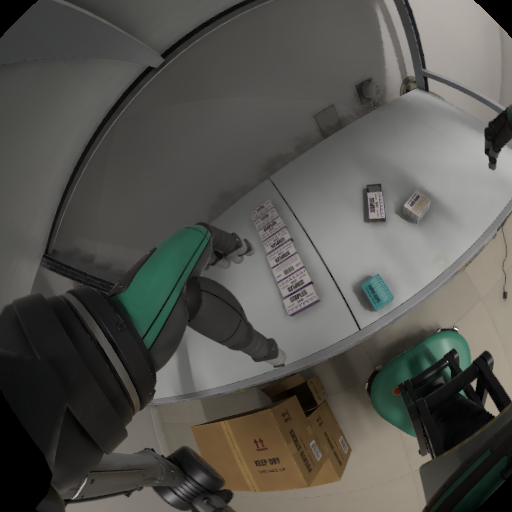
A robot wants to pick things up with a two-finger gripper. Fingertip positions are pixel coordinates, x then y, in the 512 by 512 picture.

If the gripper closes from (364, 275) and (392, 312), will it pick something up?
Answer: Yes

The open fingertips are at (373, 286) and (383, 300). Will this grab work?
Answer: No

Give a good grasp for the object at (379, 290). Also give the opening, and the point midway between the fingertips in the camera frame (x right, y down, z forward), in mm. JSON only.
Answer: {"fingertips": [[364, 303], [390, 284]], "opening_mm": 61, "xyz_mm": [218, 68, 314]}

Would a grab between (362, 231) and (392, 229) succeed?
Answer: No

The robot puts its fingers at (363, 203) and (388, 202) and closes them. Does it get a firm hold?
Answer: Yes

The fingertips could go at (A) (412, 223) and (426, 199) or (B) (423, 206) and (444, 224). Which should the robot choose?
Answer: A

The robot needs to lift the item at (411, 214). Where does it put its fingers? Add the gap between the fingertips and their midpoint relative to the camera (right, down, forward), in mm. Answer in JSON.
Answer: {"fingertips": [[405, 201], [427, 217]], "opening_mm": 61, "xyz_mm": [329, -96, 315]}

